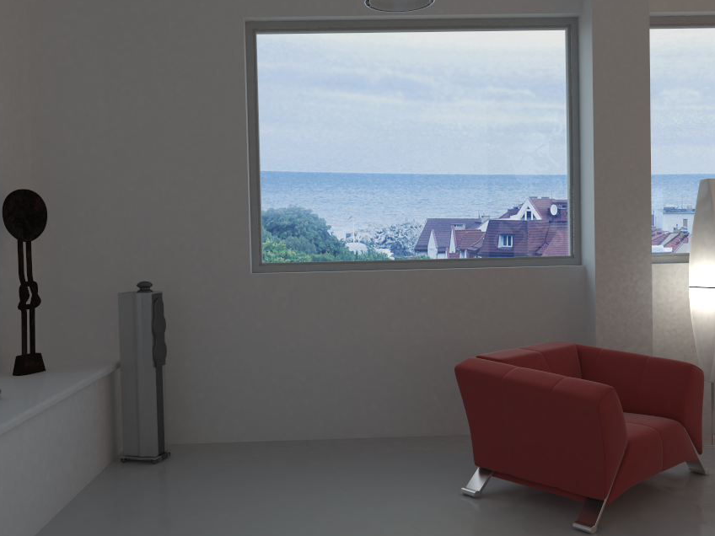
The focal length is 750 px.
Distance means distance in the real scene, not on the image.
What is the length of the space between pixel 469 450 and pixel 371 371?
0.88 meters

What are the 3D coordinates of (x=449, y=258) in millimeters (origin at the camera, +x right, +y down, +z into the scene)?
(676, -71, 5466)

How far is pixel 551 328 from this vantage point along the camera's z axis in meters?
5.37

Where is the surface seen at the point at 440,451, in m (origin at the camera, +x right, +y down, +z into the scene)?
(0.55, 1.22, 4.99)

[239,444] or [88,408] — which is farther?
[239,444]

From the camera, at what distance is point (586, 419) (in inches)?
142

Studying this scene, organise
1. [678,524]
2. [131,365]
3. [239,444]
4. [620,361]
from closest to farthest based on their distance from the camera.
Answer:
1. [678,524]
2. [620,361]
3. [131,365]
4. [239,444]

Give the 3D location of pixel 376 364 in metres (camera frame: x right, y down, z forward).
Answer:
(0.14, 0.69, 5.35)

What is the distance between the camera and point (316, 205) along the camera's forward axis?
543cm

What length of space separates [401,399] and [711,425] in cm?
212

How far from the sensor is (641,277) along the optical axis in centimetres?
517

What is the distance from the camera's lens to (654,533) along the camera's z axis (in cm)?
353

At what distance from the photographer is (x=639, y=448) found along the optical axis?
377 centimetres

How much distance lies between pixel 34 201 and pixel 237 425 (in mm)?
2035

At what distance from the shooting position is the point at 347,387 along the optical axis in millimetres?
5354

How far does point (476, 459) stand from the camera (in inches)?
165

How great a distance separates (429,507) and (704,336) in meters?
2.36

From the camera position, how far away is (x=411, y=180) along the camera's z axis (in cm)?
544

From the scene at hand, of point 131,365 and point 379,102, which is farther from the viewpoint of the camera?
point 379,102

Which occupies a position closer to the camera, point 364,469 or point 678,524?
point 678,524

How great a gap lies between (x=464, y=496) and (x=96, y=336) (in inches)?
111

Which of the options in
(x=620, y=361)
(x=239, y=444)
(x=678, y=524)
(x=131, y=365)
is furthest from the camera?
(x=239, y=444)

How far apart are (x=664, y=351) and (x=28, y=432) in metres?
4.21
